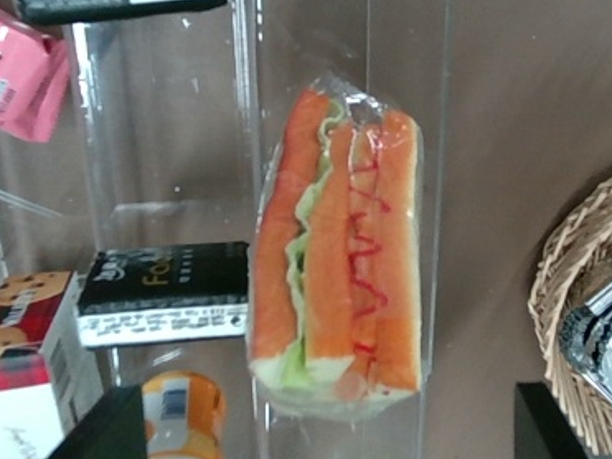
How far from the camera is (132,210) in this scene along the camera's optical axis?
16.41 inches

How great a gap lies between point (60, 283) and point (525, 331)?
328 mm

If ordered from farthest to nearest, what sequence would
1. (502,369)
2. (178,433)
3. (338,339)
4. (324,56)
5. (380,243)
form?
(502,369)
(324,56)
(178,433)
(380,243)
(338,339)

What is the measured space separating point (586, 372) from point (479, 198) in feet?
0.44

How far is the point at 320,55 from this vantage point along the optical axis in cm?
38.2

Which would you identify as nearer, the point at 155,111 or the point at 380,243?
the point at 380,243

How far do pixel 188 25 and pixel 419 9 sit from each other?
0.453 feet

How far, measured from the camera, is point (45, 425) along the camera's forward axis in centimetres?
34.4

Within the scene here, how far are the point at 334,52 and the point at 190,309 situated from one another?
0.601 feet

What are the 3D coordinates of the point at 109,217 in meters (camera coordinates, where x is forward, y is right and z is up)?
(0.418, -0.123, 0.009)

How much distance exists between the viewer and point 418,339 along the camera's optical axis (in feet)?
0.56

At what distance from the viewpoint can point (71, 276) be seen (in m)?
0.39

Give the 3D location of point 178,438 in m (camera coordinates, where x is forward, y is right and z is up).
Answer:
(0.317, -0.059, -0.098)

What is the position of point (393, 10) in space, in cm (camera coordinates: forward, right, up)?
(37.2, 5.3, 13.3)

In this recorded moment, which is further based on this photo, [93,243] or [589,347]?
[93,243]

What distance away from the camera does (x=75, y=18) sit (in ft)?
0.77

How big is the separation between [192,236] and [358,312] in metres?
0.27

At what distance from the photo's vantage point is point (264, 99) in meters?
0.39

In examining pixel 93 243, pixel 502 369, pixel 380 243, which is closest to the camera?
pixel 380 243

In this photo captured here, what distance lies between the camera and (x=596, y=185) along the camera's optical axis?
1.422 feet

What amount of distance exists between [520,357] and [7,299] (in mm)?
358

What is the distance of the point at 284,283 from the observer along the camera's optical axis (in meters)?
0.18
